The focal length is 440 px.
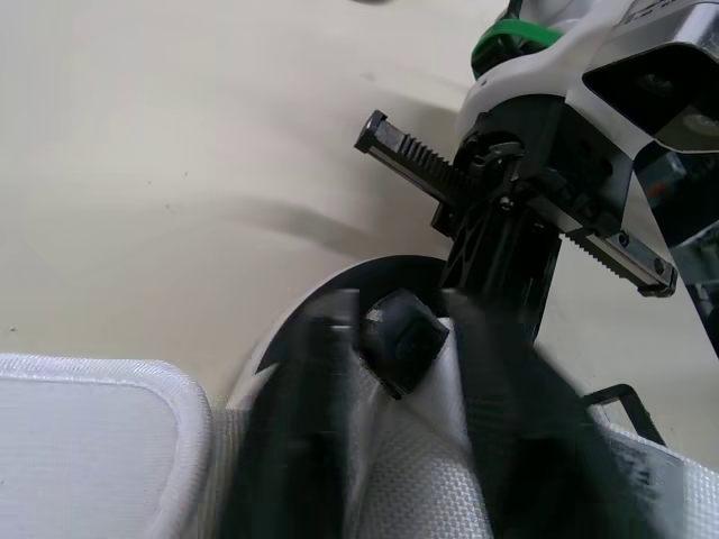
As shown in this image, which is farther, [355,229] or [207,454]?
[355,229]

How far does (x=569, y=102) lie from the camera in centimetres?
13.7

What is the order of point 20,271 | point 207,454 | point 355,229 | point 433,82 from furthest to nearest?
1. point 433,82
2. point 355,229
3. point 20,271
4. point 207,454

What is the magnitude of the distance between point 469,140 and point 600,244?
0.056 m

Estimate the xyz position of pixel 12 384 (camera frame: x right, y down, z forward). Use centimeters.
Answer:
(-7.2, 2.4, 8.9)

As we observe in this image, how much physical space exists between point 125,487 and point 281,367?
3.8 cm

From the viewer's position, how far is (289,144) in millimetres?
186

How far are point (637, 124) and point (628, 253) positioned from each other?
0.043 meters

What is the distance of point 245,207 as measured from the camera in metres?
0.163

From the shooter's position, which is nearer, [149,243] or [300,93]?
[149,243]

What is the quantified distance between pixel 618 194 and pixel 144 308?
14.9 centimetres

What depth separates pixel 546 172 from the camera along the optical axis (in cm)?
12.5

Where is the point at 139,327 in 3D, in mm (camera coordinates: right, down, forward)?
(-65, 17, 128)

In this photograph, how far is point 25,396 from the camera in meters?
0.088

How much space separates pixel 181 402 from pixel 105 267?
64 mm

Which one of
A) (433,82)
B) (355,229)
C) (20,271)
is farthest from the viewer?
(433,82)

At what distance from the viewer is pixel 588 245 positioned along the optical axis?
0.146m

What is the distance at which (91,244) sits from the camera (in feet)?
0.446

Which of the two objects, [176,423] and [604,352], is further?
[604,352]

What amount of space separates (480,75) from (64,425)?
179 millimetres

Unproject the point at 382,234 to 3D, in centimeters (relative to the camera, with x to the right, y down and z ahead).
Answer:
(0.9, -1.5, 18.2)

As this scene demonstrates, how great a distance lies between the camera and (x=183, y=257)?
0.478 feet

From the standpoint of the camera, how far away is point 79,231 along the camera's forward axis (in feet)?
0.448
